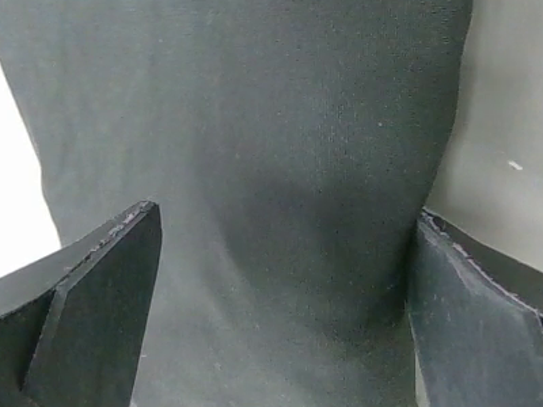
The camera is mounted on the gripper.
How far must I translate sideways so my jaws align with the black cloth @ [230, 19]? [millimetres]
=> 14 to the left
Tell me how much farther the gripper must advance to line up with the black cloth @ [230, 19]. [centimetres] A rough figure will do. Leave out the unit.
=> 4
